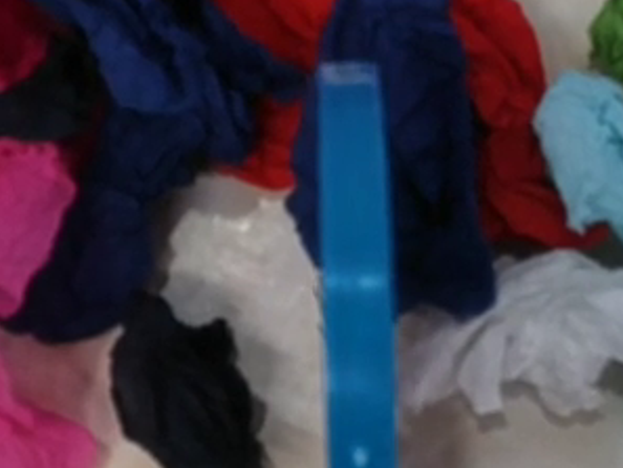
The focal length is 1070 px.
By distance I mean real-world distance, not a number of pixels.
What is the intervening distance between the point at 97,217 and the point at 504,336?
0.08 meters

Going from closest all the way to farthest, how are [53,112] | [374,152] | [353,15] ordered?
[374,152] < [53,112] < [353,15]

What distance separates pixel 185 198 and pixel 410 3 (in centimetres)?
6.3

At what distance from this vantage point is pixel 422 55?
0.668ft

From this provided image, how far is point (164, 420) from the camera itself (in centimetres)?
20.1

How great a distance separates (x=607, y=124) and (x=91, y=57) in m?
0.10

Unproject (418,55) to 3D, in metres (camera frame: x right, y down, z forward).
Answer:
(0.021, -0.034, 0.204)

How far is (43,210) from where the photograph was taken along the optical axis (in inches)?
7.52

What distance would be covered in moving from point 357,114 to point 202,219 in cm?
9.8

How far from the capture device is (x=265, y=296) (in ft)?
0.73

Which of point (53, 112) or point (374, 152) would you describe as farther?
point (53, 112)

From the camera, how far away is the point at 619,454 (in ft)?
0.69

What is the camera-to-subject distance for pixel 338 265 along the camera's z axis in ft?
0.39

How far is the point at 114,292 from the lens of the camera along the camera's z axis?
21.4 cm

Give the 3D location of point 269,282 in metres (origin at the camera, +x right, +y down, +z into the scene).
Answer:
(-0.009, 0.010, 0.222)

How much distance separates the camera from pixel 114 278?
212 millimetres

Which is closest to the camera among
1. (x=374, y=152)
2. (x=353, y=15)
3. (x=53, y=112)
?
(x=374, y=152)

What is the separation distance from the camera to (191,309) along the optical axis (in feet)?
0.73

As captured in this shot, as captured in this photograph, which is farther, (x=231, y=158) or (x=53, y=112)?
(x=231, y=158)

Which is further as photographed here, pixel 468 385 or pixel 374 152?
pixel 468 385

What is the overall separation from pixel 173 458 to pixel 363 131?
0.10 meters

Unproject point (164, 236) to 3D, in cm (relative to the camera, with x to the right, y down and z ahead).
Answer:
(-3.1, 0.0, 22.6)

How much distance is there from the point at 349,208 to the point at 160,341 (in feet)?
0.30
